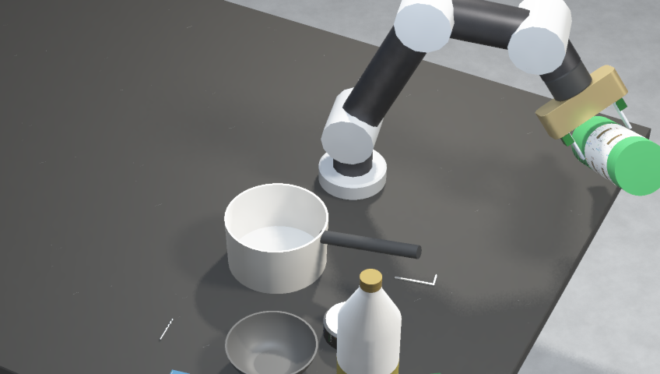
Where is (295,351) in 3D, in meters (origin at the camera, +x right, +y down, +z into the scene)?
(-0.054, 0.256, 2.170)

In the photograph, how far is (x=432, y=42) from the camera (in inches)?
87.18

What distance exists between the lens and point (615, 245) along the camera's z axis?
10.772 ft

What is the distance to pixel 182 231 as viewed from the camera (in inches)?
94.15

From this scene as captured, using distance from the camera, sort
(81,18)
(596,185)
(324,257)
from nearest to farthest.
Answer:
1. (324,257)
2. (596,185)
3. (81,18)

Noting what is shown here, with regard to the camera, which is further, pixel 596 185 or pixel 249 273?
pixel 596 185

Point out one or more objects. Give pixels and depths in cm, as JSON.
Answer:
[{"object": "bowl", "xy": [271, 344], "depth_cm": 218.4}, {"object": "bottle", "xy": [619, 155], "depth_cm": 216.3}]

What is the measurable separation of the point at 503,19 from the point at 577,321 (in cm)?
107.4

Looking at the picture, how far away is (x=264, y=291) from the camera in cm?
227.7

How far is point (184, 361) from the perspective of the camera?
2.163m

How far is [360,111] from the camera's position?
2.356 metres

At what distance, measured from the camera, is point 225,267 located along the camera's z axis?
232.4 centimetres

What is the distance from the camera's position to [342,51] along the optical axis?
281.0 cm

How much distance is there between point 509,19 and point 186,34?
2.808 ft

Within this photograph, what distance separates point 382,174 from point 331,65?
392 mm

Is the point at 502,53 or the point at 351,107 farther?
the point at 502,53

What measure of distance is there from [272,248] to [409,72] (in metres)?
0.377

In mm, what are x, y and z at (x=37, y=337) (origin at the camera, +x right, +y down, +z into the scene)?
(-461, 238, 2199)
